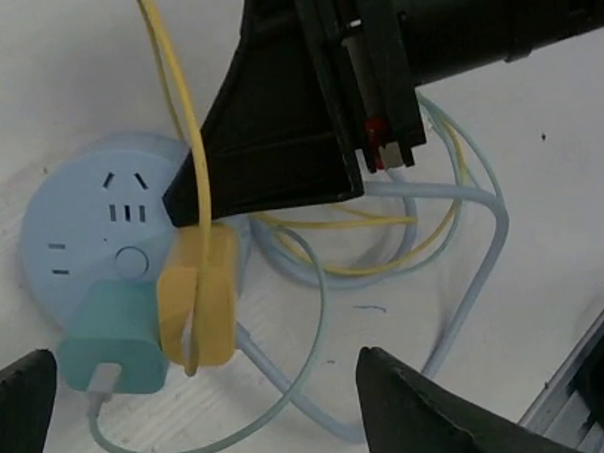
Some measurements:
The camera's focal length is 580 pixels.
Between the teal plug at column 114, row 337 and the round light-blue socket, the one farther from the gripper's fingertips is the round light-blue socket.
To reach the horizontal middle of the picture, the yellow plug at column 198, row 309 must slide right.
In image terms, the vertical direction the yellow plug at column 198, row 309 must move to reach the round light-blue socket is up.
